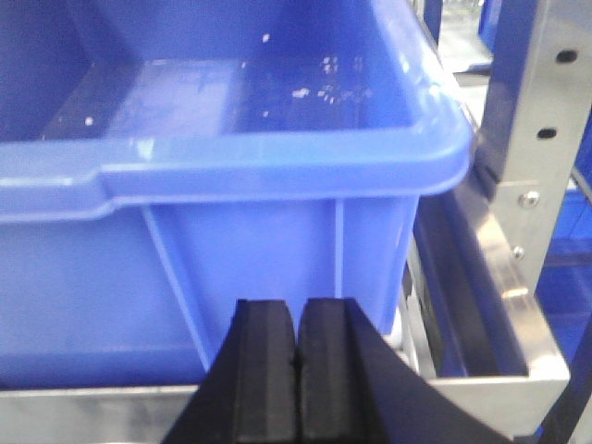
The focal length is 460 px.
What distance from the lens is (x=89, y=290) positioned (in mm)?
199

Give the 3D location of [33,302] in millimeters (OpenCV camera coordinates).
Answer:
(-116, 42, 205)

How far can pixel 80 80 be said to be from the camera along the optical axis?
22.33 inches

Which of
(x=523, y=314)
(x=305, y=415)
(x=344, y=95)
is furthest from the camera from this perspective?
(x=344, y=95)

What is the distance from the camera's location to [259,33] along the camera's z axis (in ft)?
1.888

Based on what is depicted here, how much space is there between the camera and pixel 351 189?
147mm

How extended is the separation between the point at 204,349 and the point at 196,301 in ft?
0.100

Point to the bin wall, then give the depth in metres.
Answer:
(267, 267), 0.189 metres

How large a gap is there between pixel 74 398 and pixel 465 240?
0.847 ft

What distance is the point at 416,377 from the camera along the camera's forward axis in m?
0.082

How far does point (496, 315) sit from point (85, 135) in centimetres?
41.4

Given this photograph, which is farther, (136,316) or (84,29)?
(84,29)

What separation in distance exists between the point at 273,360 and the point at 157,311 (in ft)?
0.439

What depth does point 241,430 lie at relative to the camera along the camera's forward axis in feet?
0.238

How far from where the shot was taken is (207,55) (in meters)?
0.593

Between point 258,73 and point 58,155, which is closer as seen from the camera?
point 58,155

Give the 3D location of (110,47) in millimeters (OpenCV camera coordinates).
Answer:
(-236, -203, 588)

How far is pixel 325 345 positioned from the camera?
9.5 cm
